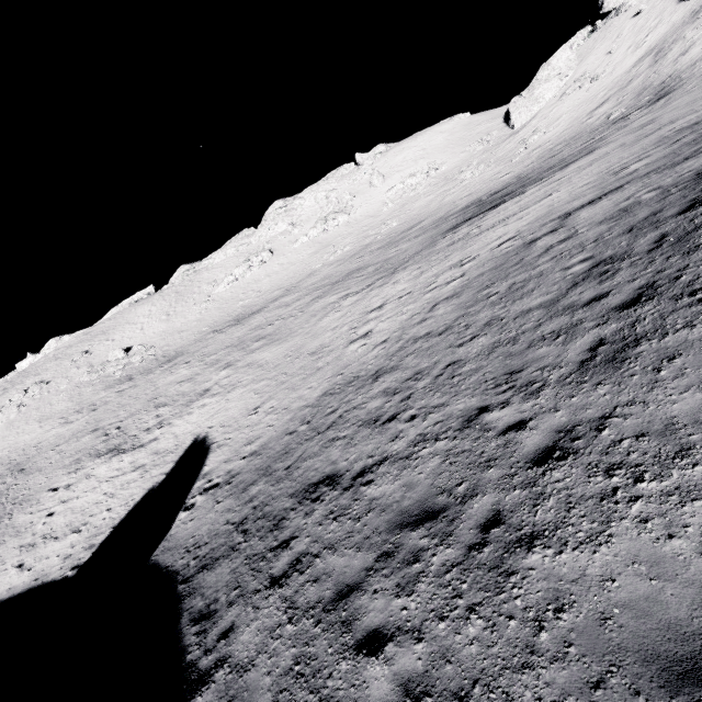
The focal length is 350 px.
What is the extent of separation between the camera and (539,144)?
4316 centimetres

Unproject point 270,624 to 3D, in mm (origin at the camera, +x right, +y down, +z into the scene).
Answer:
(-1506, 5114, 6559)

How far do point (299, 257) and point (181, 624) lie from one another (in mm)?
55791

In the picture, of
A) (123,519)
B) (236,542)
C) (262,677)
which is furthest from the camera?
(123,519)

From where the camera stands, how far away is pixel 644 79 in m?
35.7

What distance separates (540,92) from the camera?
170 feet

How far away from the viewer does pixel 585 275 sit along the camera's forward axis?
9523 mm

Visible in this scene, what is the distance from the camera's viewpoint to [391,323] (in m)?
18.1

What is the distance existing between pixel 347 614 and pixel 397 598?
0.98 meters

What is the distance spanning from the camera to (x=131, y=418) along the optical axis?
30.4 metres

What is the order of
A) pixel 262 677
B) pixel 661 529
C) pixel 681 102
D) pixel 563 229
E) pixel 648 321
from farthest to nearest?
pixel 681 102
pixel 563 229
pixel 648 321
pixel 262 677
pixel 661 529

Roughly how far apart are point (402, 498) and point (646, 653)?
4.31 m

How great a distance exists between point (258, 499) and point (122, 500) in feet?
42.3

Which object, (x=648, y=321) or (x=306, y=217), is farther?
(x=306, y=217)

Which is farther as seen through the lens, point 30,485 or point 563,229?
point 30,485

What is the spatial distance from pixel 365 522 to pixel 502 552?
3.17m

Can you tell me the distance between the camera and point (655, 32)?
39438 millimetres

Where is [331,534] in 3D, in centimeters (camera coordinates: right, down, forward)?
(-42, 400, 764)

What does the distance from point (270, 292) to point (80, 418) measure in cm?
2783

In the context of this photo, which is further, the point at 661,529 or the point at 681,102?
the point at 681,102

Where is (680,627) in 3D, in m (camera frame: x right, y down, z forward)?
(2.88, 2.42, 3.07)

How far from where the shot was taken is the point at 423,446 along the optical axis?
26.3 ft

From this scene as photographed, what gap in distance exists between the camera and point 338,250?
52.6 metres
